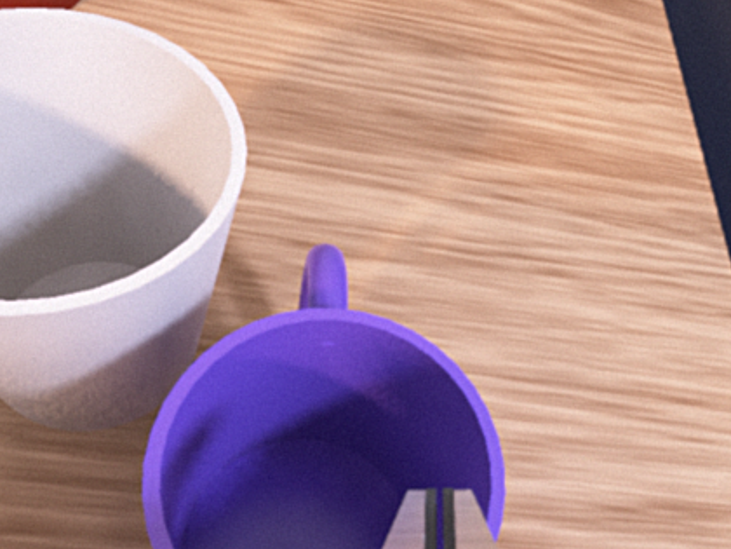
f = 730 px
Which has more distance from the camera: the mug @ (303,476) or pixel (411,274)? pixel (411,274)
Which is farther out, pixel (295,248) or the cup @ (32,201)? pixel (295,248)
What is the true 3D distance from the cup @ (32,201) to the mug @ (303,476)? In centimetres, please. 11.4
closest to cam between pixel (235,150) and pixel (277,504)? pixel (235,150)
I need to know if pixel (578,377) is closer than 10cm to the camera. Yes or no? no
Of pixel (73,328) and pixel (493,396), which has the smaller depth? pixel (73,328)
distance from pixel (277,504) to pixel (493,396)? In centimetres, please. 8.2
